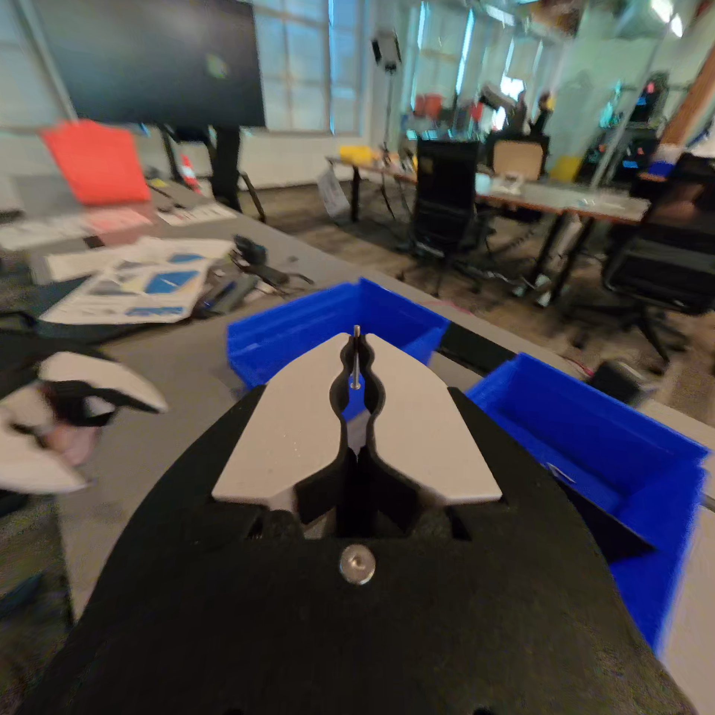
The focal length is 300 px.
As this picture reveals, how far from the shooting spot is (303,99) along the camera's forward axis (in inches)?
191.28

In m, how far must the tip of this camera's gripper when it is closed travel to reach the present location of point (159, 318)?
0.659

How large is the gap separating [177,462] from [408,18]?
7.288 metres

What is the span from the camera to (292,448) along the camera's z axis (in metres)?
0.075

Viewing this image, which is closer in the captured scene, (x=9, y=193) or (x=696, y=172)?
(x=696, y=172)

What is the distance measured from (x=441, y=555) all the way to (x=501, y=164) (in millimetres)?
2879

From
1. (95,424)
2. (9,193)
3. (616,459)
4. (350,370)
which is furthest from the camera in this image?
(9,193)

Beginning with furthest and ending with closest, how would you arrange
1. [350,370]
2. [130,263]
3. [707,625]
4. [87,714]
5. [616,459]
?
[130,263]
[616,459]
[707,625]
[350,370]
[87,714]

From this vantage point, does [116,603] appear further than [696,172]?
No

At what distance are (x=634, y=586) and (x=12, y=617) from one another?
61.5 centimetres

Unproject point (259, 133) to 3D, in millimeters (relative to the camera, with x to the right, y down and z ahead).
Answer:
(-1502, -3411, 4576)

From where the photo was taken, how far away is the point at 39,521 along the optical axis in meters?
0.969

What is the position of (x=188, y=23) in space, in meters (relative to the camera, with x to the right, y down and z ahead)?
(-1.450, -2.859, 2.569)

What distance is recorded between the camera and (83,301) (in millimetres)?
683

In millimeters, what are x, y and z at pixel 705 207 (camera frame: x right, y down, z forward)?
(1579, -680, 1361)

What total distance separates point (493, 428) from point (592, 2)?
23.352 ft

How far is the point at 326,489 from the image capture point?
0.070m

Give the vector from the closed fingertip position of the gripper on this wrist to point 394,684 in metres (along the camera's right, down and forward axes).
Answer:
(0.005, 0.050, -0.106)

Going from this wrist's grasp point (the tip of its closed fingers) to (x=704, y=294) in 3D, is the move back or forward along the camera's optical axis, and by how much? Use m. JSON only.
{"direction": "forward", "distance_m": 1.336}

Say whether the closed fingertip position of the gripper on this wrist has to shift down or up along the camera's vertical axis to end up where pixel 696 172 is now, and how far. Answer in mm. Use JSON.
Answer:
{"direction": "up", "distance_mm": 803}

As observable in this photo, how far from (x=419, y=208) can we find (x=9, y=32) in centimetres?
432.8

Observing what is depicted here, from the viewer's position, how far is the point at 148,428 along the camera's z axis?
42.3 cm

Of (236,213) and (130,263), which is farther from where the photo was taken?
(236,213)

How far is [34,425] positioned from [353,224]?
3933 millimetres

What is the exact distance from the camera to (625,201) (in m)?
2.032

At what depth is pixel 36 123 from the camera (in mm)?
3210

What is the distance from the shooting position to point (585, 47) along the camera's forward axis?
445.8 centimetres
